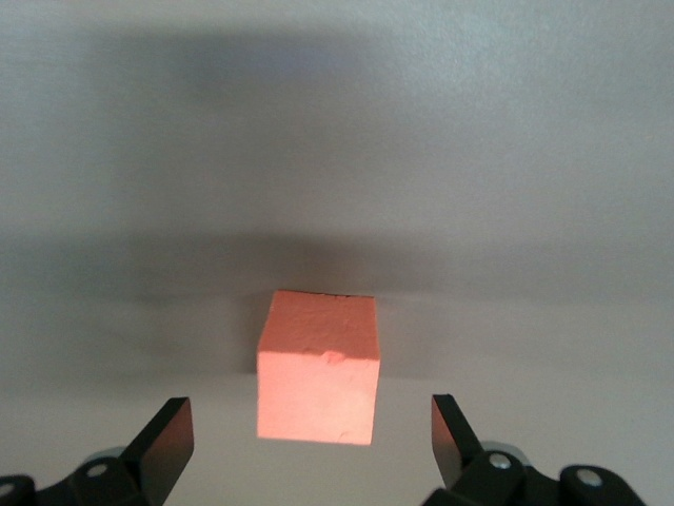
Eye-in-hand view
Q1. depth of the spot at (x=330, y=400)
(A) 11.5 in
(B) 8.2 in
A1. B

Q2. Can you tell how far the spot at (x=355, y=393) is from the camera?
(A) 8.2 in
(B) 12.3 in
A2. A

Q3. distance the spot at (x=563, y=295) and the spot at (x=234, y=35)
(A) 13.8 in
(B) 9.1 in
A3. B

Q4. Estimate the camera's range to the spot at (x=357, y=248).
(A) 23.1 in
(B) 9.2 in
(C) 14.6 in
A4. B

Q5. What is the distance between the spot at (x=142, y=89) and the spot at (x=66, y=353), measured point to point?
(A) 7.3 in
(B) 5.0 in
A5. A

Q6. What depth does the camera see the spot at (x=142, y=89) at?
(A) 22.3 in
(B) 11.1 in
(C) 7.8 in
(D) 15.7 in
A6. C

